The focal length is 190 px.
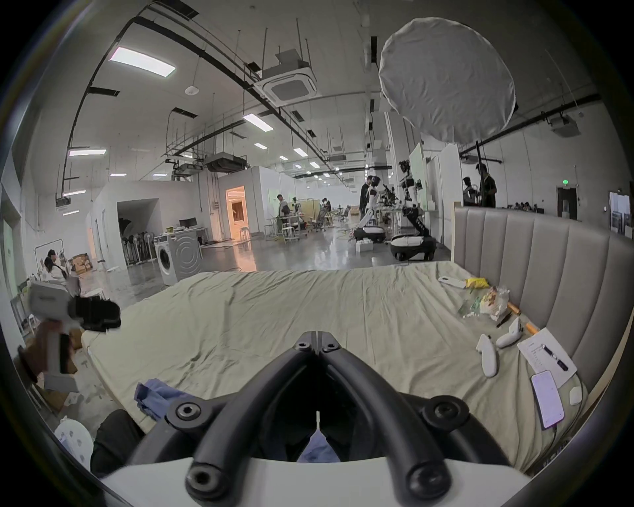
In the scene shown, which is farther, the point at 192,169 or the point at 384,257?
the point at 192,169

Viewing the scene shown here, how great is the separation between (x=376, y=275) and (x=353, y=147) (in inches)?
324.68

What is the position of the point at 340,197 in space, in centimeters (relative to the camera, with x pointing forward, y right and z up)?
(738.1, 93.9, 228.6)

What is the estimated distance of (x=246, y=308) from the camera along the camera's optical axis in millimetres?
756

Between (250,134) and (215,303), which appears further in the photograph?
(250,134)

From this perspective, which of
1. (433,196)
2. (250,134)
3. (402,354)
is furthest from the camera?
(250,134)

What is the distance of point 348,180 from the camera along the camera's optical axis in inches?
291.03

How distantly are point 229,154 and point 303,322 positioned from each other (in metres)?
7.584

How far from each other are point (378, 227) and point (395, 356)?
3.923 meters

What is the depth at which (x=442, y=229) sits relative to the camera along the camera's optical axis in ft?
9.921

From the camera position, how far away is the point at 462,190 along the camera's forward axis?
1949 millimetres

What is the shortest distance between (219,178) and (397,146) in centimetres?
738.2

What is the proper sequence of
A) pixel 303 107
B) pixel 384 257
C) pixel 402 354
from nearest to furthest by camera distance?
pixel 402 354, pixel 384 257, pixel 303 107

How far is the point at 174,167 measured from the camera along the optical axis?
5.669 meters

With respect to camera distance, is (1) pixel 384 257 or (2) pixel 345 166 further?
(2) pixel 345 166

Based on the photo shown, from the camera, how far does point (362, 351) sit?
1.493ft

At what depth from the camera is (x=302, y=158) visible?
750.0 cm

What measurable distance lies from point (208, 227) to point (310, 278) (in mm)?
7830

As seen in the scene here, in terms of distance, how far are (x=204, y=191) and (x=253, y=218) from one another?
8.556 ft

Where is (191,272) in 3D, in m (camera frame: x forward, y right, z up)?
(2.524, -1.988, -0.303)

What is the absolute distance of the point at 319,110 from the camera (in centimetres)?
606.4

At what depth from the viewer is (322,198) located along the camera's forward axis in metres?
7.514

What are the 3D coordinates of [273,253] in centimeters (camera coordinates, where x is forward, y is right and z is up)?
(433.6, -103.7, -0.1)
